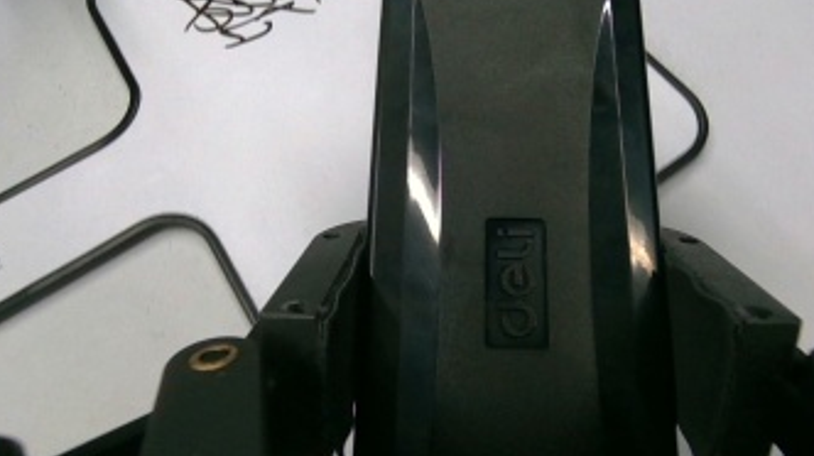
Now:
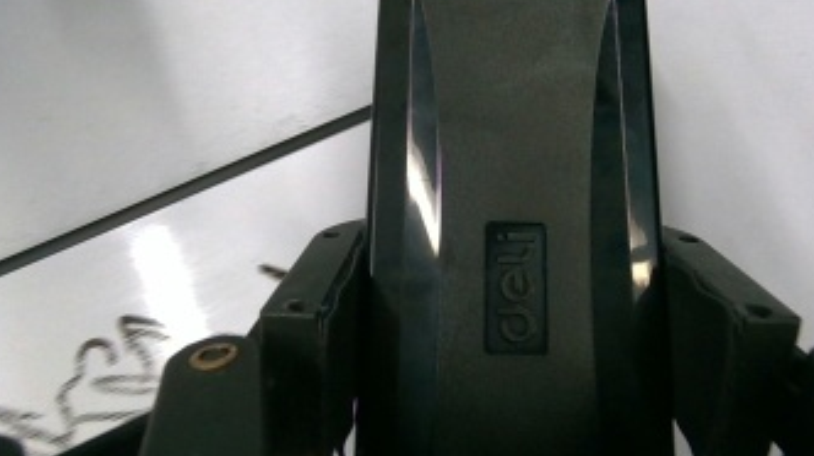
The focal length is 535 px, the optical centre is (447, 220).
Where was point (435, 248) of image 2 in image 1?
moved
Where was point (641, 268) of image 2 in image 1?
moved
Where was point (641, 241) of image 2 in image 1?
moved
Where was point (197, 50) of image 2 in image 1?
out of view
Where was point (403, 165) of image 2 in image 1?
moved
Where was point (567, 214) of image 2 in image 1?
moved
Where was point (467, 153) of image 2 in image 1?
moved
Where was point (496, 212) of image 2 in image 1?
moved
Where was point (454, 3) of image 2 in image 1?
moved
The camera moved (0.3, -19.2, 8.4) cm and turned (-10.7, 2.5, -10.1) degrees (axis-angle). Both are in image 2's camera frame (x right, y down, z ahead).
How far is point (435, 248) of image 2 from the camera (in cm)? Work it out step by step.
Match in image 1: it moved, so can't triangulate
Depth by eye ~ 7.9 cm
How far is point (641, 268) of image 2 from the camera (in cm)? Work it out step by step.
Match in image 1: it moved, so can't triangulate
Depth by eye ~ 7.9 cm
